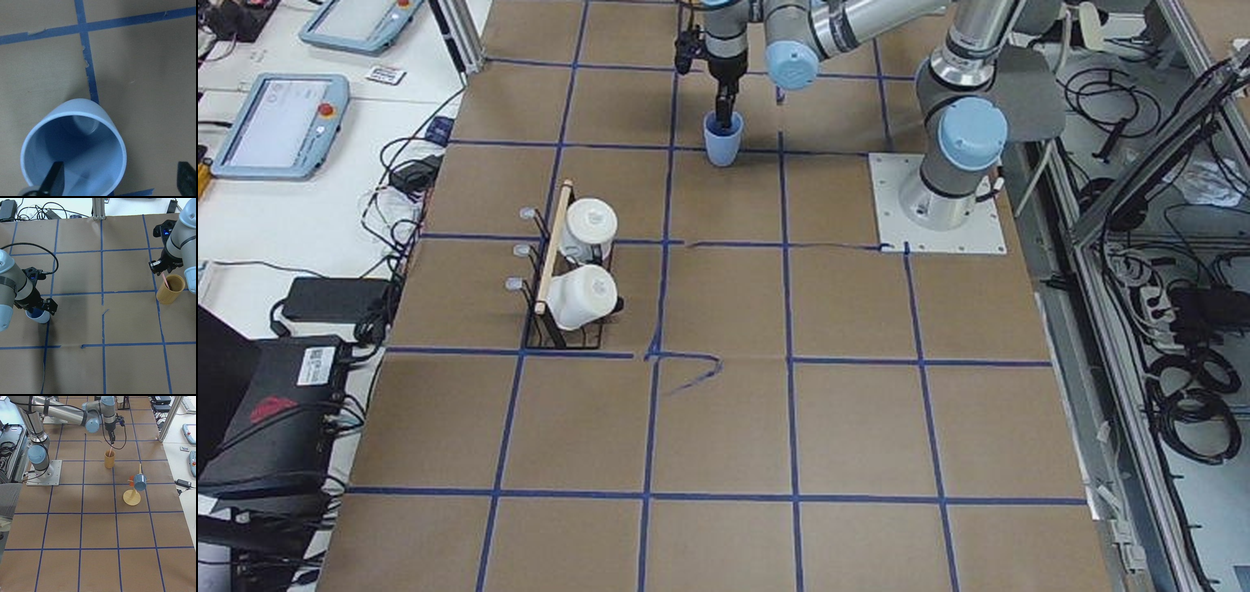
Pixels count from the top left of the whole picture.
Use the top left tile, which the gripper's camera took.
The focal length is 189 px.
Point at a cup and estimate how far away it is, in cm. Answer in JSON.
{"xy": [80, 137], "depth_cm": 24.6}
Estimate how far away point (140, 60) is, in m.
0.235
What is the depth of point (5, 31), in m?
0.216
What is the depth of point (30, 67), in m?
0.226
